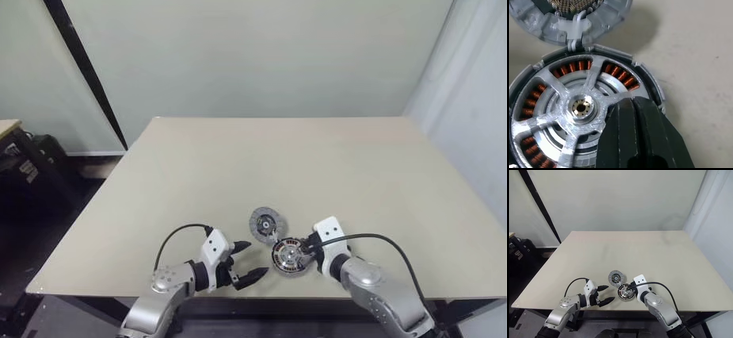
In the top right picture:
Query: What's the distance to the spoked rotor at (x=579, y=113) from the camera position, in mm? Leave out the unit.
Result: 104
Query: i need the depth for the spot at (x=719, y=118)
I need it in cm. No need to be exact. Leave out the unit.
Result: 14
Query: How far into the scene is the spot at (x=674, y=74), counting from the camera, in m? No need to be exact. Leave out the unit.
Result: 0.15
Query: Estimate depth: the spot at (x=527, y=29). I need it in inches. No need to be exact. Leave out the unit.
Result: 5
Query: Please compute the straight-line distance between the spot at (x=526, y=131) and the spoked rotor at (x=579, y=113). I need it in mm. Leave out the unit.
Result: 31
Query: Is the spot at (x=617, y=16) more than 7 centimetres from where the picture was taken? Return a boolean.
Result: true
